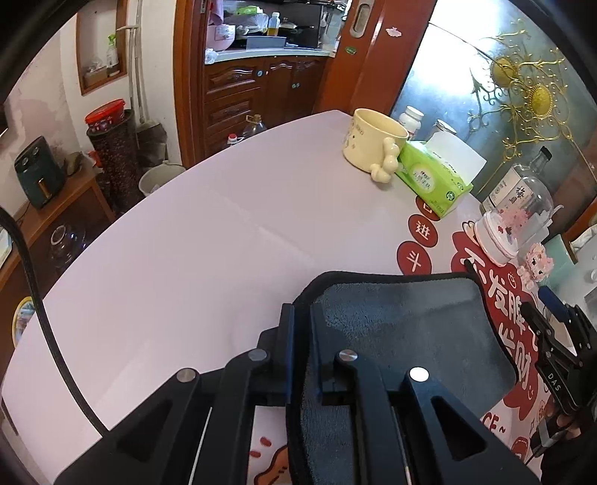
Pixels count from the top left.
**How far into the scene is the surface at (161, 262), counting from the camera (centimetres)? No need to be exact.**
roughly 20 cm

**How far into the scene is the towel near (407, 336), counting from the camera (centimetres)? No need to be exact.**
roughly 20 cm

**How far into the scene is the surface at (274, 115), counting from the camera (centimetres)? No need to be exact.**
roughly 144 cm

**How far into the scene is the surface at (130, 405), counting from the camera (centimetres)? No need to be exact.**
roughly 12 cm

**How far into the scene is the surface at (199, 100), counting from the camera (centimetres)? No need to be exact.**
roughly 81 cm

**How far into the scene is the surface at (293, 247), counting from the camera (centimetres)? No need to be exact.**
roughly 24 cm

